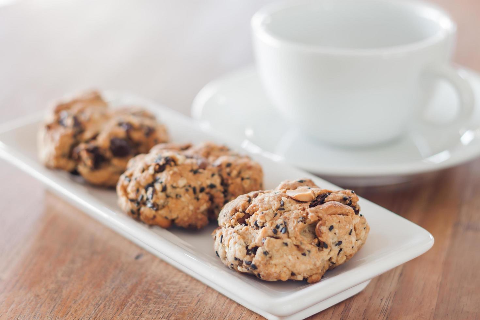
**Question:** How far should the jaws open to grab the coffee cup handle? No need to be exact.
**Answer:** 0.03m

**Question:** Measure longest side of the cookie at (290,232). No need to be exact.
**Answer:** 0.05m

